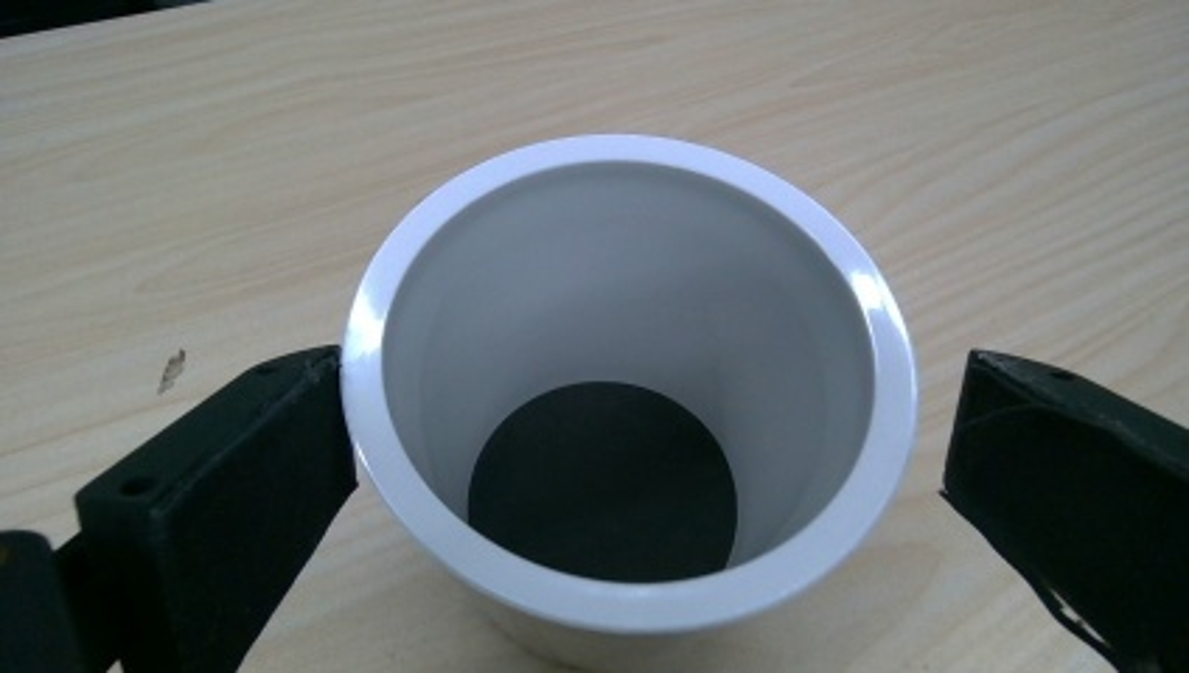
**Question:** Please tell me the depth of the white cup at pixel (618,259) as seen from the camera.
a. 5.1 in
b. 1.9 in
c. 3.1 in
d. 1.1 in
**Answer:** a

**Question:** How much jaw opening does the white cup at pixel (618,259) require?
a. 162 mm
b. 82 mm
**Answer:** b

